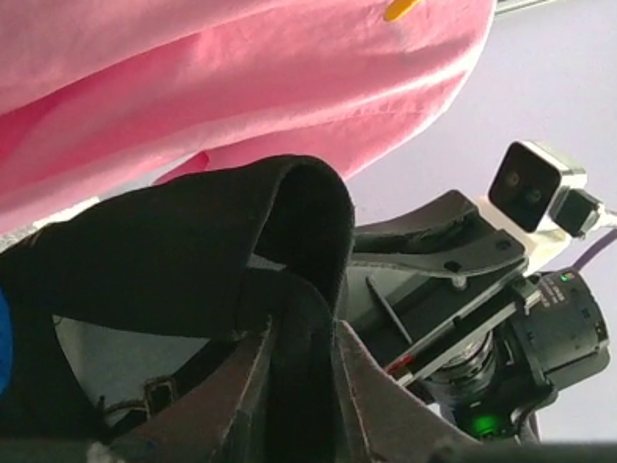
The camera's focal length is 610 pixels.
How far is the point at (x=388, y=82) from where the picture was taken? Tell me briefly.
Estimated at 16 inches.
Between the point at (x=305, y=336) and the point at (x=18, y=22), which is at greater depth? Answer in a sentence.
The point at (x=18, y=22) sits farther back.
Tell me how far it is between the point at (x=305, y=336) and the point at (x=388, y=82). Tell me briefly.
Best guess: 12 inches.
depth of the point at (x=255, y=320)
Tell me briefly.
Roughly 6 inches from the viewpoint.
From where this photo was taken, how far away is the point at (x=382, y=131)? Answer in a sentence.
I'd say 17 inches.
